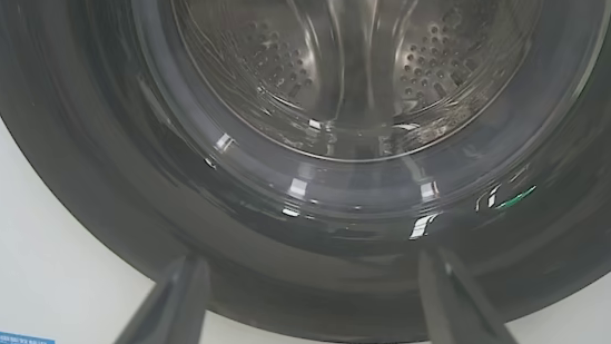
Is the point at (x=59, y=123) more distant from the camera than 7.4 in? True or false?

true

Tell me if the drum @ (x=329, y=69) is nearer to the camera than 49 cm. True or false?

true

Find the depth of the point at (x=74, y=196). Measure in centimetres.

~37.2 cm

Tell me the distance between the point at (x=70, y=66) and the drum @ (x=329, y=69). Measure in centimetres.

~16.8 cm

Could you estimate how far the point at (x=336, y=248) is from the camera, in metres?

~0.396 m

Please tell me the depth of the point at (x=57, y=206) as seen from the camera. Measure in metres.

~0.414 m

